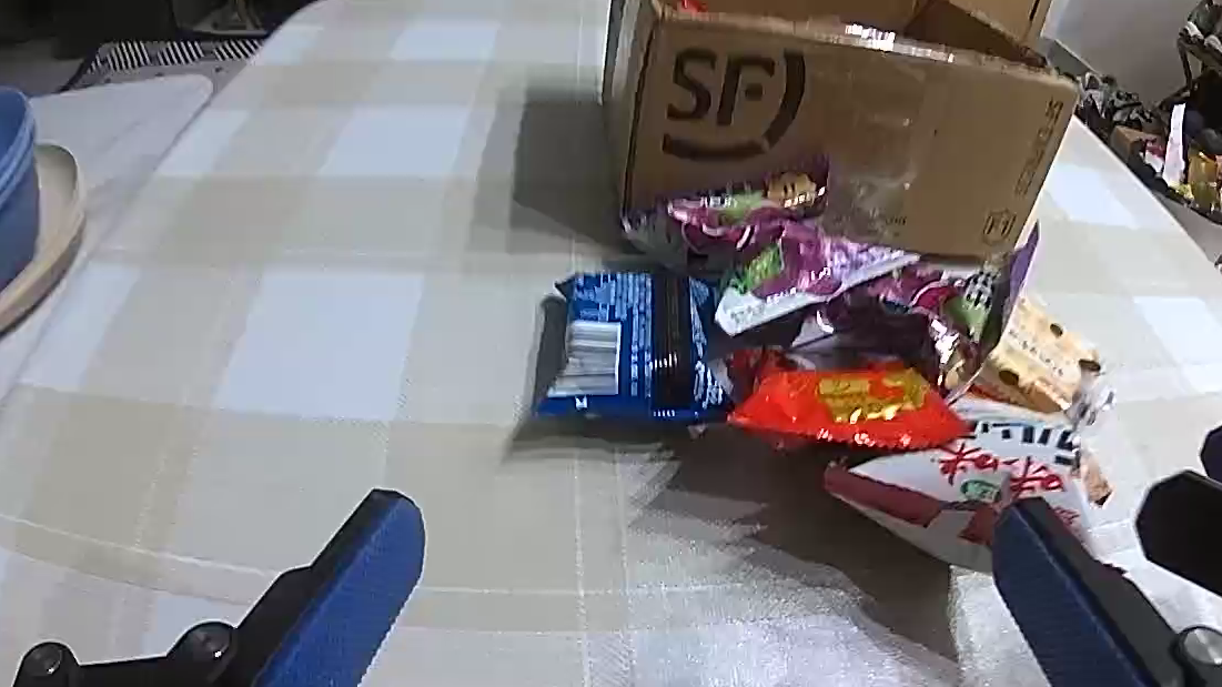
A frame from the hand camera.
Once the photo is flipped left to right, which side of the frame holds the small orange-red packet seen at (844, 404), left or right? Left.
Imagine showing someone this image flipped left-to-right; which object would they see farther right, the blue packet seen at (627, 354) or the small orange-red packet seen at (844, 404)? The blue packet.
